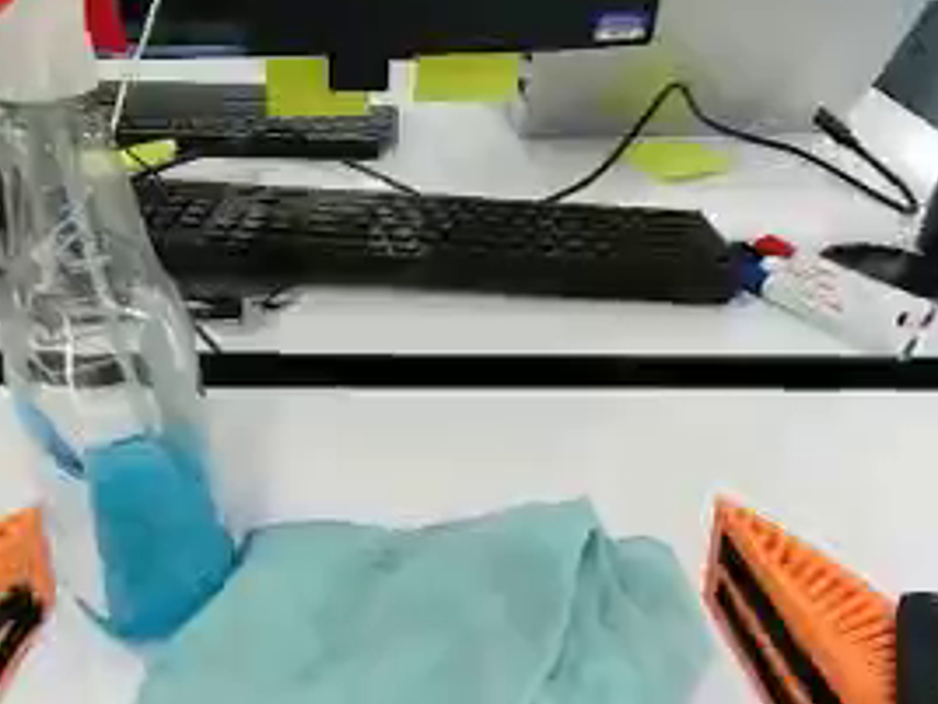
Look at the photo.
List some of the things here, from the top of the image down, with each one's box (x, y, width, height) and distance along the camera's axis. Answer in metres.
yellow sticky note: [413, 53, 109, 49], 0.616 m
yellow sticky note: [266, 56, 102, 63], 0.588 m
black keyboard: [116, 81, 283, 80], 0.780 m
yellow sticky note: [626, 140, 106, 42], 0.747 m
black keyboard: [136, 179, 606, 126], 0.561 m

